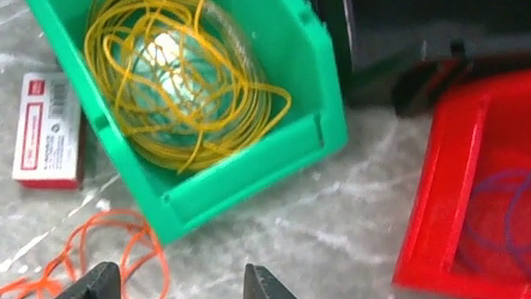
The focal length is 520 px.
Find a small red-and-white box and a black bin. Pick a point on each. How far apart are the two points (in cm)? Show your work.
Small red-and-white box: at (48, 138), depth ≈ 30.9 cm
Black bin: at (454, 4), depth ≈ 34.3 cm
Gap across the image ≈ 27.6 cm
Depth gap = 34.3 - 30.9 = 3.4 cm
Straight-line distance = sqrt(gap across the image^2 + depth gap^2) = sqrt(27.6^2 + 3.4^2) = 27.8 cm
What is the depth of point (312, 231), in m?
0.312
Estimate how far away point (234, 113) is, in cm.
31.2
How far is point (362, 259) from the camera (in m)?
0.307
